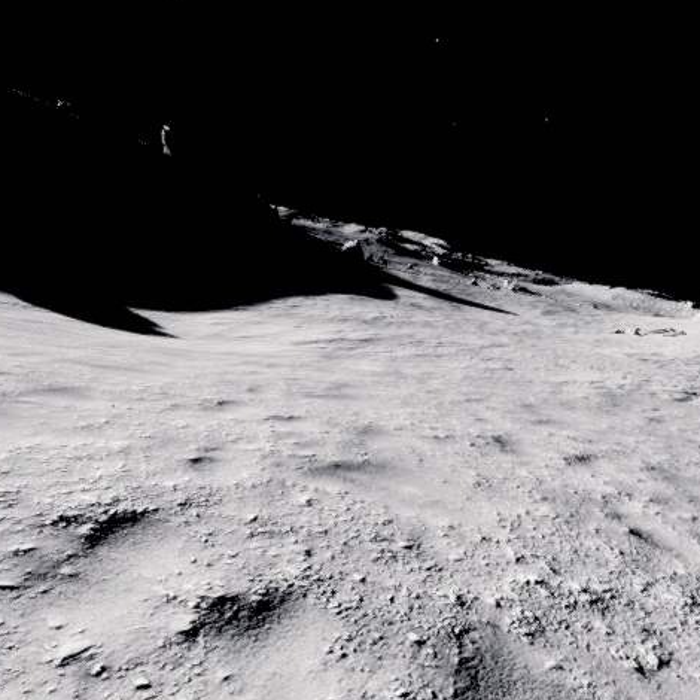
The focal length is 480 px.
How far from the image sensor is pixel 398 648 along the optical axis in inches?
92.2

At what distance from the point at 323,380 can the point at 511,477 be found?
239 inches

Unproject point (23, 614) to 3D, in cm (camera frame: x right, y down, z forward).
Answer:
(-146, 118, 200)

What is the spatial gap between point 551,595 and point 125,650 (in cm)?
260

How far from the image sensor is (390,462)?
17.0 feet

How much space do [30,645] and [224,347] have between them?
1616 cm

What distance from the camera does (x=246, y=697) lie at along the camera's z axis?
1.86 m

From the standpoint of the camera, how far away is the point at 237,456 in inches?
176

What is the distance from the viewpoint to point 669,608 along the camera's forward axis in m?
3.34

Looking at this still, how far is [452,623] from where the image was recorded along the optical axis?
8.65ft

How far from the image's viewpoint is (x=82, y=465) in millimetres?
3645

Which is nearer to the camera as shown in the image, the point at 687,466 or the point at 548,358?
the point at 687,466

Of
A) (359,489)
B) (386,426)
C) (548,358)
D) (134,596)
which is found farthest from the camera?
(548,358)

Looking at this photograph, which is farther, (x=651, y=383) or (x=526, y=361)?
(x=526, y=361)

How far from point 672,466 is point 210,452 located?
6.76 m

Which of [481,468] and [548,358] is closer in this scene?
[481,468]

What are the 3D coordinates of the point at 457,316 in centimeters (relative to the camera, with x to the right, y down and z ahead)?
(1038, -320, 4750)

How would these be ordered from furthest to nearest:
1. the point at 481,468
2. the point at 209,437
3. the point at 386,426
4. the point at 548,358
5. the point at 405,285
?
the point at 405,285
the point at 548,358
the point at 386,426
the point at 481,468
the point at 209,437

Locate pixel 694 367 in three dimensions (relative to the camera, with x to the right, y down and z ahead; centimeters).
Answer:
(1798, 95, 2636)

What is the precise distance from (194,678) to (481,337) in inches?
1145

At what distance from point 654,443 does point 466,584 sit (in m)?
7.42

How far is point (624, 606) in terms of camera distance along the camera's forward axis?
3230 mm

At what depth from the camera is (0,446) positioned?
12.4ft
